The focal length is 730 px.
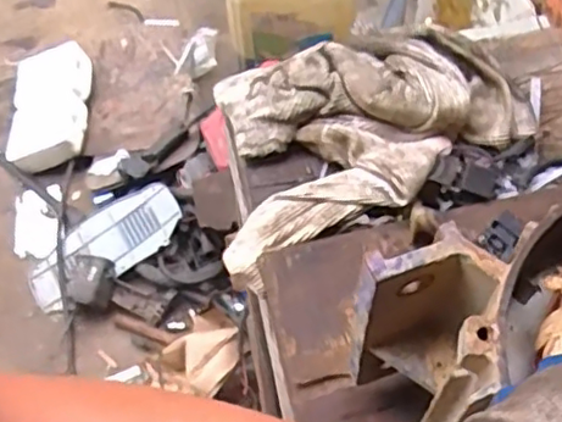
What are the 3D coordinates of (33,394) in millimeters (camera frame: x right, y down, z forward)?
(-102, 76, 311)

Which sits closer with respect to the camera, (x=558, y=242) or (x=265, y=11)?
(x=558, y=242)

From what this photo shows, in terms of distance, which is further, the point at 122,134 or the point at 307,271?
the point at 122,134

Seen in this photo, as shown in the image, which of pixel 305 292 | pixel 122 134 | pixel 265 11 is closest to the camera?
pixel 305 292

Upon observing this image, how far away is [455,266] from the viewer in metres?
0.412

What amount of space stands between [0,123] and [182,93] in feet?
1.452

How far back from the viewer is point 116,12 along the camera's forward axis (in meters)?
2.119

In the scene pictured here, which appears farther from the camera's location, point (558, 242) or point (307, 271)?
point (307, 271)

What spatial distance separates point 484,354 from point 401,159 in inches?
12.53

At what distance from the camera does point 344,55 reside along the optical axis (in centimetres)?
68.6

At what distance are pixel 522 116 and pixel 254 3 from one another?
0.916 metres

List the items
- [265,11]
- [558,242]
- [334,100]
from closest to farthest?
1. [558,242]
2. [334,100]
3. [265,11]

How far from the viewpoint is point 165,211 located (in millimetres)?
1578

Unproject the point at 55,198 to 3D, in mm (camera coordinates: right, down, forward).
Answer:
(-503, -28, 1683)

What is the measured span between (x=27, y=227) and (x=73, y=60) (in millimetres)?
406

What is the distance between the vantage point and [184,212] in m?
1.578

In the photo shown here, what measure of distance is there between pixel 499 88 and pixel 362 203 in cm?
17.9

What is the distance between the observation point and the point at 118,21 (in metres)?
2.099

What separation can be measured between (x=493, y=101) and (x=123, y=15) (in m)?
1.612

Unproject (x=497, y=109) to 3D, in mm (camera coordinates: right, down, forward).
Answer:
(208, -98, 685)

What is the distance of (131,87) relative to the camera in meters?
1.796

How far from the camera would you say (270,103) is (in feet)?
2.309

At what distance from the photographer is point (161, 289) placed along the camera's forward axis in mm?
1520
